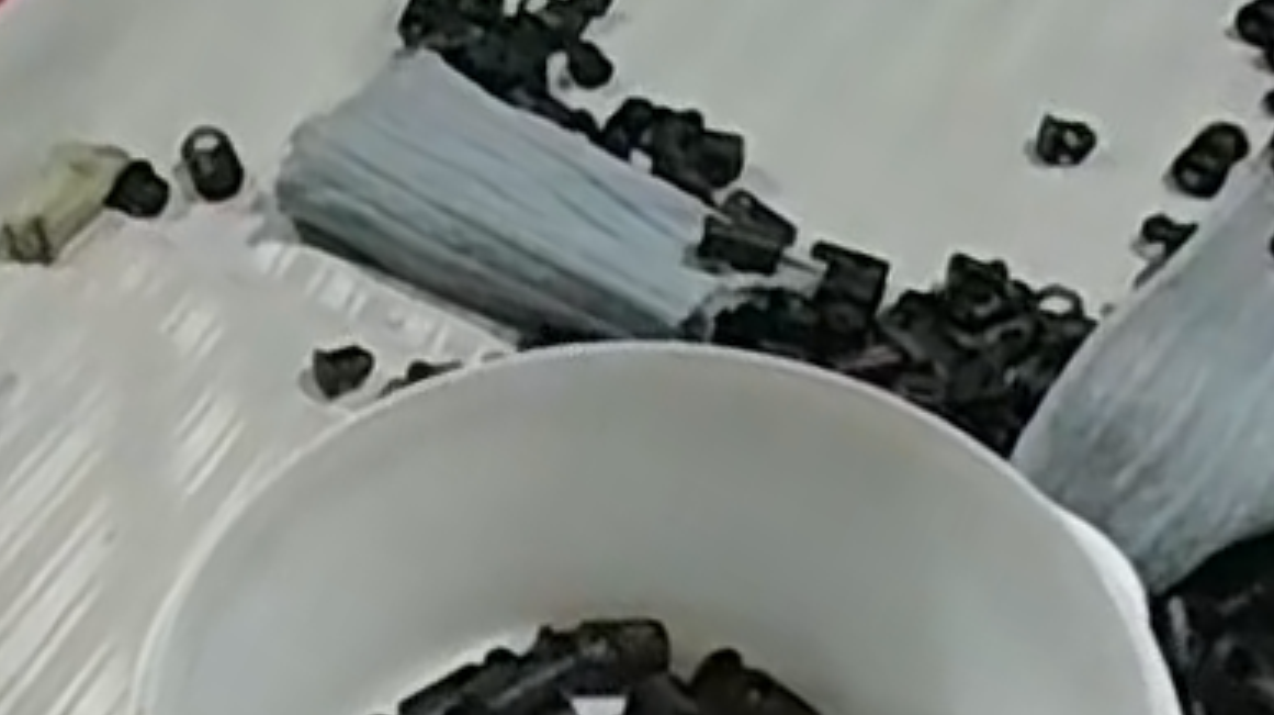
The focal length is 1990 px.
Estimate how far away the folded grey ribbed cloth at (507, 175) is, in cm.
48.9
